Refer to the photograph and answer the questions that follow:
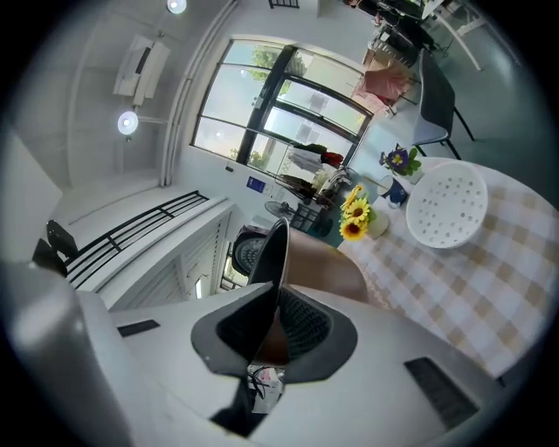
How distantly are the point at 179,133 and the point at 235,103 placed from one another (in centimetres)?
179.7

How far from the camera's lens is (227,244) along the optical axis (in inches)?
173.30

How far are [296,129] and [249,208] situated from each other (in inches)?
92.98

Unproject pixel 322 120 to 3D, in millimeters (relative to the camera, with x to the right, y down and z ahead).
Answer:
(1018, -2394, 2589)

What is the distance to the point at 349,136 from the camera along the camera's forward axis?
8.621ft

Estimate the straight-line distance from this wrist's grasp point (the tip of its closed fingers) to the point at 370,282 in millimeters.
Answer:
433

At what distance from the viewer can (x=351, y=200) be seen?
0.44m

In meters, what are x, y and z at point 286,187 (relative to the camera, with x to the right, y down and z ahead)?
(0.157, -0.825, 3.123)

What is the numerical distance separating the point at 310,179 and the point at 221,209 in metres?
2.30

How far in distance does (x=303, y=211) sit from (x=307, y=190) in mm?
687

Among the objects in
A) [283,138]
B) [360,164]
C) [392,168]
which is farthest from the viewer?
[283,138]

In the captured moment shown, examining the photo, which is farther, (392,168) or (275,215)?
(275,215)

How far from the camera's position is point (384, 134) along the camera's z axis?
165.7cm

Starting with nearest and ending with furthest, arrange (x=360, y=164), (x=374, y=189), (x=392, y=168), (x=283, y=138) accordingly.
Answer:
1. (x=392, y=168)
2. (x=374, y=189)
3. (x=360, y=164)
4. (x=283, y=138)

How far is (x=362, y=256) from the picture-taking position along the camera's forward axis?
46.1 cm

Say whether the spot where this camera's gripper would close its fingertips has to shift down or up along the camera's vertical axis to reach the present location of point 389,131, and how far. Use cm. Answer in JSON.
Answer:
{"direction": "up", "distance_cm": 153.0}

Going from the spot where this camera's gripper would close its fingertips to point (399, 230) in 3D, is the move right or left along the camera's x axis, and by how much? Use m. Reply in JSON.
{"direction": "right", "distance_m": 0.389}

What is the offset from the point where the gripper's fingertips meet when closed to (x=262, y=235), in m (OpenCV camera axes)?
(-0.043, -0.012, 0.278)

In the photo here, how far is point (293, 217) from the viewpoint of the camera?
3.31 meters

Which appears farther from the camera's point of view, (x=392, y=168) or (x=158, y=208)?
(x=158, y=208)

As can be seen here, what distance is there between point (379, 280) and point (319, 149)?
2.77 meters

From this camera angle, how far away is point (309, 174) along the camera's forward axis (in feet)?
10.13

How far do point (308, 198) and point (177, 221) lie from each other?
9.012ft

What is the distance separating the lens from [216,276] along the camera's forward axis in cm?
518.9

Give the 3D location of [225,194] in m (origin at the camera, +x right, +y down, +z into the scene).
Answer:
(-1.507, -0.765, 3.524)

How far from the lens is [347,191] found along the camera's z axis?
97.36 inches

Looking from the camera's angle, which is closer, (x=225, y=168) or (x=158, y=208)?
(x=158, y=208)
